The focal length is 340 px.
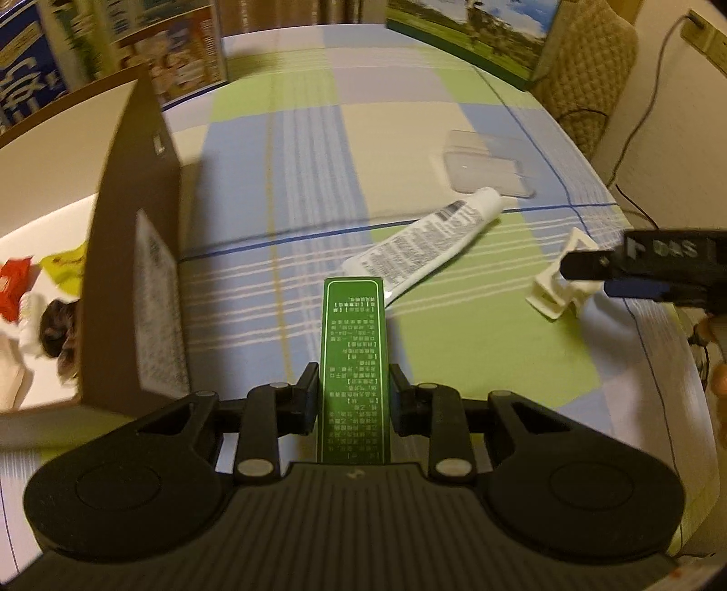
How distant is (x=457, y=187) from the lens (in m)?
0.285

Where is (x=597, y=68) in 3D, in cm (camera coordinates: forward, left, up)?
(50.1, -55.7, 50.3)

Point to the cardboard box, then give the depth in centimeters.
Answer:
[132,255], 14.3 centimeters

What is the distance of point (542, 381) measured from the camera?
0.679 ft

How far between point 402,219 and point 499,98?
10.91 inches

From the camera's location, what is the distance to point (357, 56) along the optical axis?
0.399m

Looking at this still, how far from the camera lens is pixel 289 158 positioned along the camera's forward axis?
28.9 cm

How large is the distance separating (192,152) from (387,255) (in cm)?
22.1

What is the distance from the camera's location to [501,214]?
277 mm

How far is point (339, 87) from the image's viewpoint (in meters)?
0.353

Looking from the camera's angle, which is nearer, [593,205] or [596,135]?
[593,205]

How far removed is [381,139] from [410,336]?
200mm

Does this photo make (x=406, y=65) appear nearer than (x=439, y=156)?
No

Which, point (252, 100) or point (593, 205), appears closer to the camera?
point (593, 205)

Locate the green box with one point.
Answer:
[353,364]

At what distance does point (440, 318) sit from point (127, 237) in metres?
0.198

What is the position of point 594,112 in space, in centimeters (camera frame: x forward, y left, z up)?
(60.1, -59.5, 43.8)

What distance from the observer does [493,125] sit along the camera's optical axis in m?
0.342

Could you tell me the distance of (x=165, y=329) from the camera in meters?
0.170
